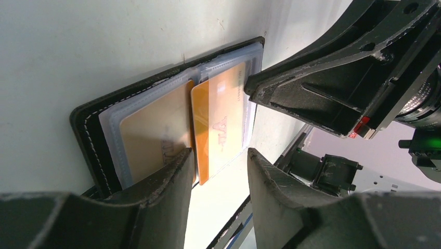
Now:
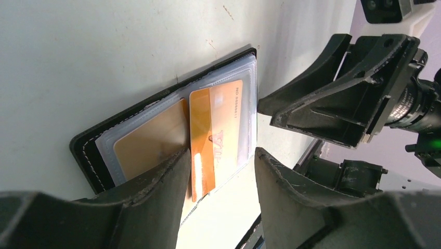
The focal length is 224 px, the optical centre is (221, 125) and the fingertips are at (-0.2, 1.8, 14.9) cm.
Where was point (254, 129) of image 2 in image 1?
[252, 119]
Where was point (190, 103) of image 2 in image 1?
[197, 85]
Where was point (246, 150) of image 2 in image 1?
[242, 138]
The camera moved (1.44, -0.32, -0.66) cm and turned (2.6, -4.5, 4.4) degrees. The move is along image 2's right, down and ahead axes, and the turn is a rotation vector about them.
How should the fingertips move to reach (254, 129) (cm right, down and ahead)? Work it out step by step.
In image 1: (252, 119)
Lens distortion: small
Corrected for the turn = (252, 119) rotated by (-2.6, 4.5, -4.4) degrees = (270, 126)
Disparity in x = 270 - 254 = 16 px
Pixels from centre = 270 - 221 = 49 px
Depth = (focal length × move right - pixels from centre × move ahead) / disparity = (224 × 1.44 - 49 × (-0.66)) / 16 = (322.56 - (-32.34)) / 16 = 354.9 / 16 = 22.2 cm
Right of the camera = (x - centre x) × depth / focal length = (254 - 221) × 22.2 / 224 = 3.3 cm
Down from the camera = (y - centre y) × depth / focal length = (129 - 125) × 22.2 / 224 = 0.4 cm
From the fingertips = (right, down, depth) - fingertips = (3.3, 0.4, 22.2) - (-0.2, 1.8, 14.9) = (3.5, -1.4, 7.3) cm
Between the fingers? no
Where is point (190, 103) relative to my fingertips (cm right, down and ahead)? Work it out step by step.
In image 1: (197, 85)
Lens distortion: small
Corrected for the turn = (197, 85) rotated by (-2.6, 4.5, -4.4) degrees = (212, 97)
Disparity in x = 212 - 190 = 22 px
Pixels from centre = 212 - 221 = -9 px
Depth = (focal length × move right - pixels from centre × move ahead) / disparity = (224 × 1.44 - (-9) × (-0.66)) / 22 = (322.56 - 5.94) / 22 = 316.62 / 22 = 14.4 cm
Right of the camera = (x - centre x) × depth / focal length = (190 - 221) × 14.4 / 224 = -2.0 cm
Down from the camera = (y - centre y) × depth / focal length = (103 - 125) × 14.4 / 224 = -1.4 cm
From the fingertips = (right, down, depth) - fingertips = (-2.0, -1.4, 14.4) - (-0.2, 1.8, 14.9) = (-1.8, -3.2, -0.5) cm
Between the fingers? no
